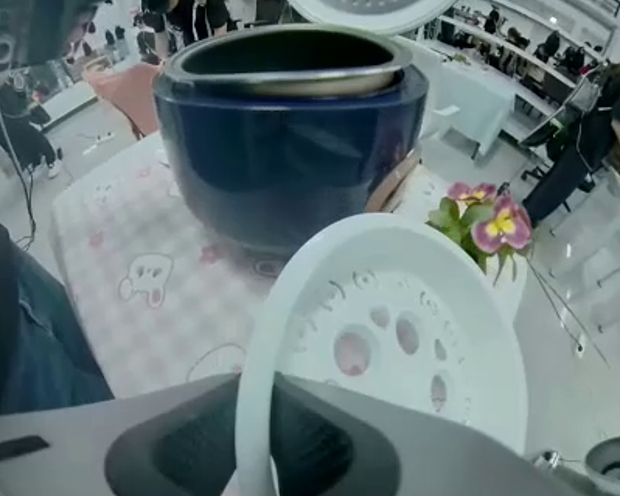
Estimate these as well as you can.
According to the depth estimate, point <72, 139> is 1734 mm from the camera.
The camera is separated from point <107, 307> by 235 mm.
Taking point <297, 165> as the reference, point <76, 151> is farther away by 1450 mm.
